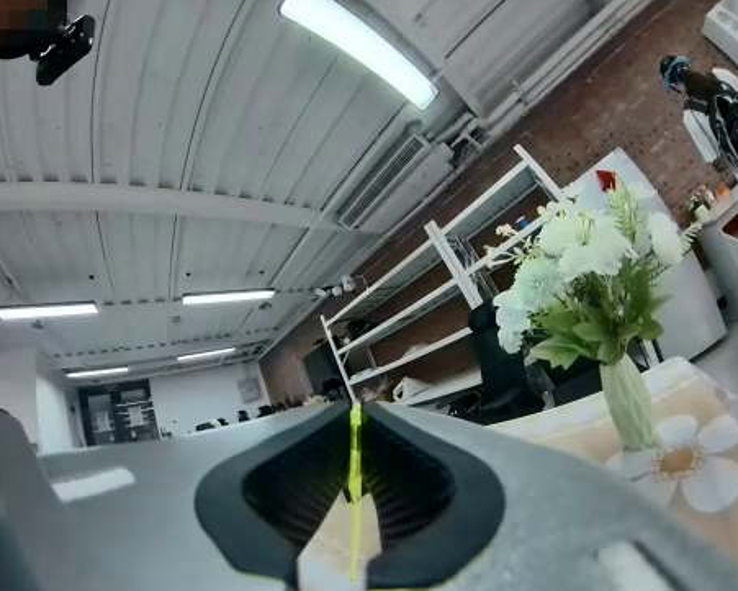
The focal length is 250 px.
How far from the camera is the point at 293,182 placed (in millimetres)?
2197

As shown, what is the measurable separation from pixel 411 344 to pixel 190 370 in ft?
15.101

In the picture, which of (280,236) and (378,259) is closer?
(280,236)

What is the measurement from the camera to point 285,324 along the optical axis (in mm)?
5254

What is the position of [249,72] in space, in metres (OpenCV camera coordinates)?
(-0.764, -1.430, 1.137)

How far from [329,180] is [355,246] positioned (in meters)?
1.477

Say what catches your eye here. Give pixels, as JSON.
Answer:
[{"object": "thin yellow-green stick", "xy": [354, 487]}]

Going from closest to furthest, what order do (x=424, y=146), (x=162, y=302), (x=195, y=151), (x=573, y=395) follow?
(x=573, y=395) → (x=195, y=151) → (x=424, y=146) → (x=162, y=302)

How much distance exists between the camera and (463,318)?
8.519ft

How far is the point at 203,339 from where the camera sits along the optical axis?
4.390 meters

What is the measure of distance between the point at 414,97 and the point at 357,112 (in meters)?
0.573

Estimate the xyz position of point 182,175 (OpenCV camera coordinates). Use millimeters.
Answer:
(-1506, -952, 1562)

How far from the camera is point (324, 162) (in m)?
2.140

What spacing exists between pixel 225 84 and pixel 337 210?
6.035ft

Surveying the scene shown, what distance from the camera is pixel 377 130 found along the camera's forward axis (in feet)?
6.603

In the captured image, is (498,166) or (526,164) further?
(498,166)

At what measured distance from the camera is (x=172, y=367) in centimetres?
410.4

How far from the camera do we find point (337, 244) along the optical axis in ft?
11.636
